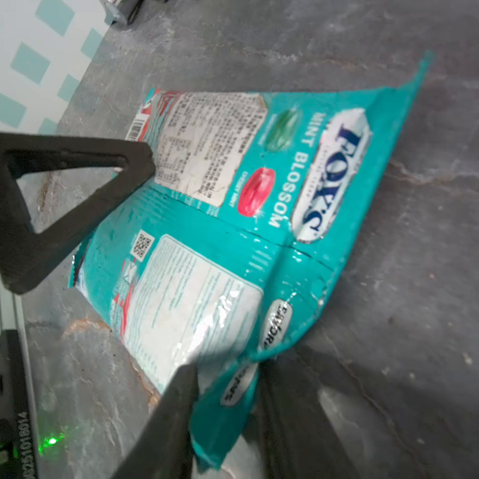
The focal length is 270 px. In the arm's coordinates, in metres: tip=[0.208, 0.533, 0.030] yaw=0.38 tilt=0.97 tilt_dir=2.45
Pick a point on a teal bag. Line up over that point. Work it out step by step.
Teal bag: at (208, 270)
Going straight down, the gripper lands at: (229, 385)
Offset right in the image ≈ 0.001 m
Offset up in the image ≈ 0.036 m
Image right, in the arm's axes = (cos(yaw), sin(yaw)) = (cos(0.38), sin(0.38)) = (0.929, 0.371)
Image up, in the arm's axes = (-sin(yaw), cos(yaw)) = (-0.371, 0.929)
Move = offset right · image right + offset up · image up = 0.001 · (0.929, 0.371) + 0.036 · (-0.371, 0.929) = (-0.012, 0.034) m
Target = tip + move = (0.208, 0.533) + (-0.012, 0.034) = (0.196, 0.567) m
Distance to move = √((-0.012)² + 0.034²) = 0.036 m
Already lined up (within 0.02 m)? 0.036 ≥ 0.02, so no
